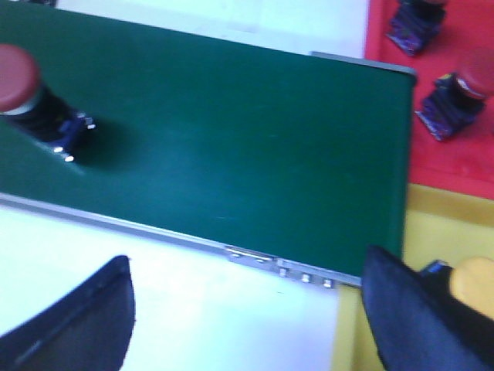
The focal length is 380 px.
### Estimate the distance between the camera and the red tray @ (458, 164).
A. 605 millimeters
B. 1115 millimeters
C. 328 millimeters
D. 178 millimeters
C. 328 millimeters

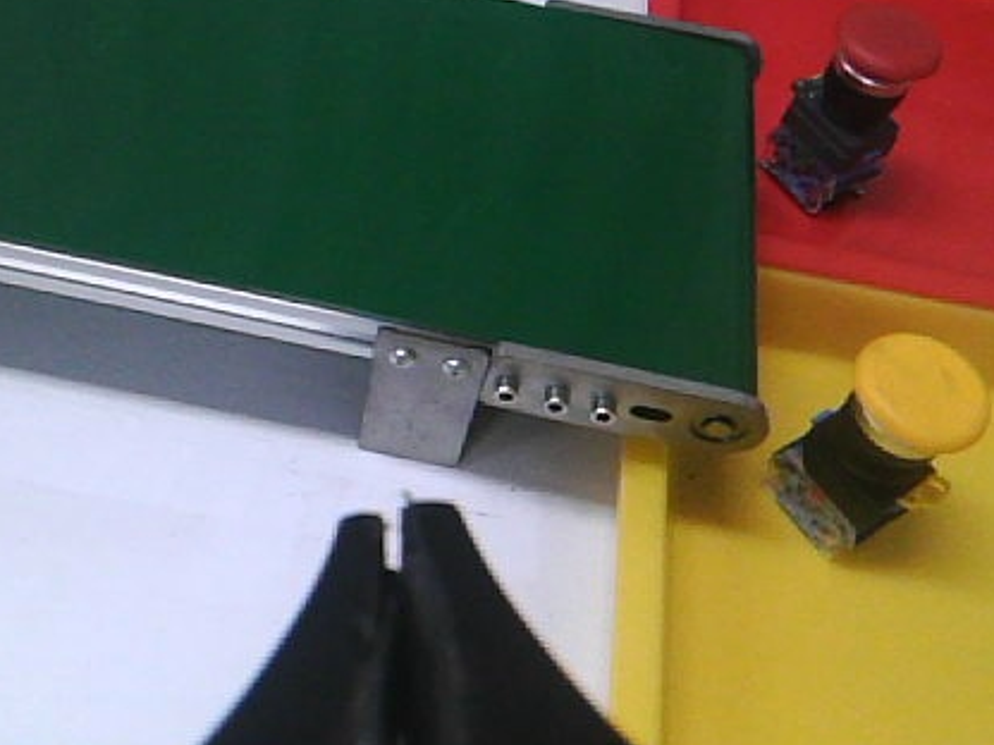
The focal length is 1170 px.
### Estimate the distance between the camera and the metal bracket @ (426, 378).
A. 717 millimeters
B. 348 millimeters
B. 348 millimeters

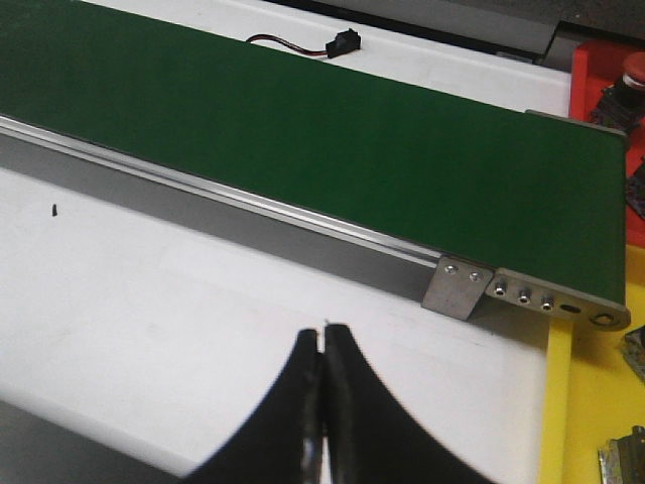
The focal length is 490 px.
### Estimate the distance between the camera and the red-capped button @ (635, 61).
A. 876 millimeters
B. 417 millimeters
B. 417 millimeters

